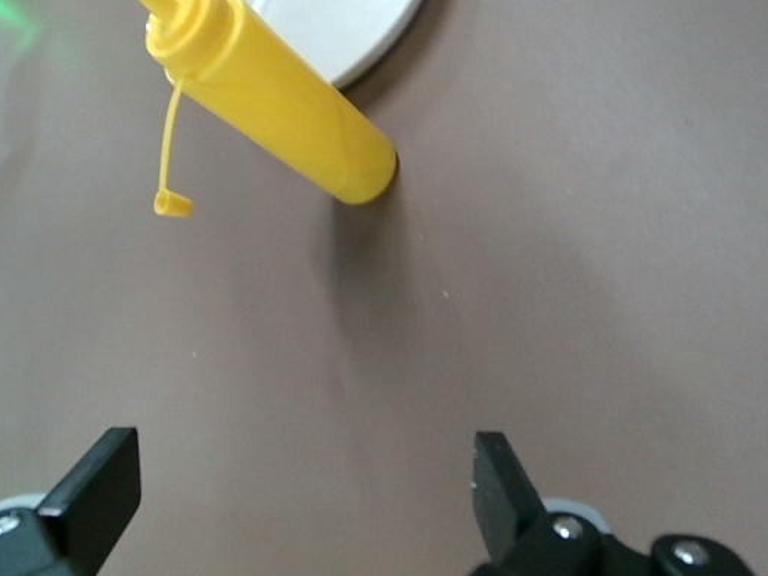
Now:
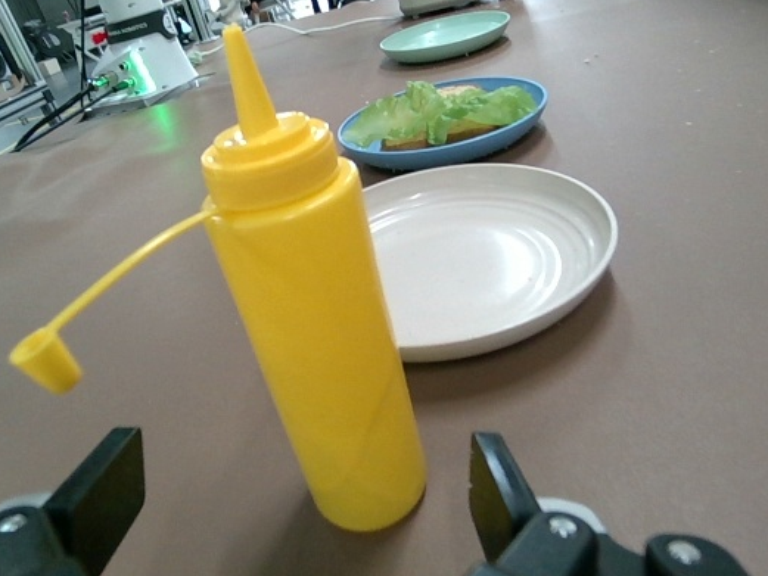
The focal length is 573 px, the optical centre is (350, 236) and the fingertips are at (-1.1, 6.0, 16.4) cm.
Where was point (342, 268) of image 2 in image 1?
[273, 62]
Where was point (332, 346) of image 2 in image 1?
[295, 109]
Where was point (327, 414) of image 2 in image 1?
[316, 146]
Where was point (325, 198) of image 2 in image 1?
[236, 29]
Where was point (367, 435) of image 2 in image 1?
[345, 144]
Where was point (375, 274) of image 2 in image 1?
[291, 52]
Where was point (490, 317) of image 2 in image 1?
[380, 18]
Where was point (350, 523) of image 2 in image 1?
[365, 197]
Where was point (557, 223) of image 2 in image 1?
out of view
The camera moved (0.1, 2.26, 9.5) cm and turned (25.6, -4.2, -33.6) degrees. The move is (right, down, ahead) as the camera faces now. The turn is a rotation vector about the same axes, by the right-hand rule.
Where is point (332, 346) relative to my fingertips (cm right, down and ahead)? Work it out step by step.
Same point in image 1: (295, 109)
Lens distortion: small, but the shift is too small to rely on once the turn is undone
Depth by eye ≈ 16.7 cm
Right of the camera = (x - centre x) × depth / focal length = (332 - 350) × 16.7 / 573 = -0.5 cm
Down from the camera = (y - centre y) × depth / focal length = (346 - 236) × 16.7 / 573 = 3.2 cm
From the fingertips = (right, down, depth) - fingertips = (-0.5, 3.2, 16.7) - (-1.1, 6.0, 16.4) = (0.6, -2.8, 0.3) cm
If I closed now, would that point be between the fingertips? no
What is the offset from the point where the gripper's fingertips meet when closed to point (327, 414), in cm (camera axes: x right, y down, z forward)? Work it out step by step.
Same point in image 1: (316, 146)
Lens distortion: small, but the shift is too small to rely on once the turn is undone
Depth by eye ≈ 17.9 cm
Right of the camera = (x - centre x) × depth / focal length = (327 - 350) × 17.9 / 573 = -0.7 cm
Down from the camera = (y - centre y) × depth / focal length = (414 - 236) × 17.9 / 573 = 5.6 cm
From the fingertips = (right, down, depth) - fingertips = (-0.7, 5.6, 17.9) - (-1.1, 6.0, 16.4) = (0.4, -0.4, 1.5) cm
If I closed now, would that point be between the fingertips? no
